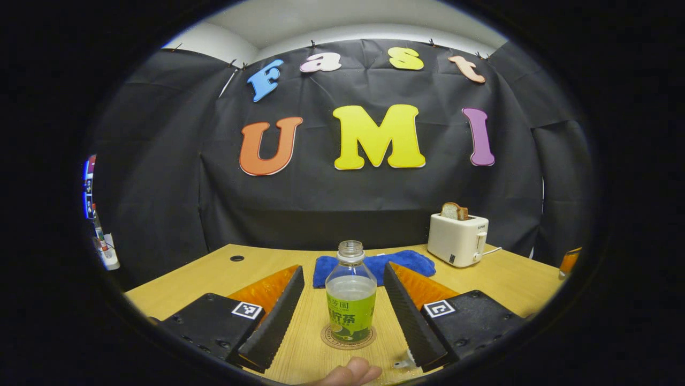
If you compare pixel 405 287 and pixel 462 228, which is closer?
pixel 405 287

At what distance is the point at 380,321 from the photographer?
0.689 feet

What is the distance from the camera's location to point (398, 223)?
1.837 ft

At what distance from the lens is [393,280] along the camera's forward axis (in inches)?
4.72

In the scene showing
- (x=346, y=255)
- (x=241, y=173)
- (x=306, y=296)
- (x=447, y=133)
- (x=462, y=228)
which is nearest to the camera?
(x=346, y=255)

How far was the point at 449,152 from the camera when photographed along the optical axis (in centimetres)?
53.1

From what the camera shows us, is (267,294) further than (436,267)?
No

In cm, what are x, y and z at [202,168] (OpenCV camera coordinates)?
(-67.2, -14.8, 59.9)

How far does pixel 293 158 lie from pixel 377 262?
0.483 m

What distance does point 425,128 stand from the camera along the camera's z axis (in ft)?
1.768

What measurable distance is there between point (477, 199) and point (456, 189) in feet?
0.397

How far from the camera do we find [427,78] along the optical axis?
0.528 meters

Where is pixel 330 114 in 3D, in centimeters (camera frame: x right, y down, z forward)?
(-4.5, -34.7, 57.4)

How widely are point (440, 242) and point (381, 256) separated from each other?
0.194m

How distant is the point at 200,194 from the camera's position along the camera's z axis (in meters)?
0.588

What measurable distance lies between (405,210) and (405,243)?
0.146 meters

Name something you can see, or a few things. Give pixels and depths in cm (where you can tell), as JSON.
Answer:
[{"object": "bottle", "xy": [351, 300], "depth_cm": 13.7}, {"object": "coaster", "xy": [348, 345]}]

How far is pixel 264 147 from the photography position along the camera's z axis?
601 millimetres
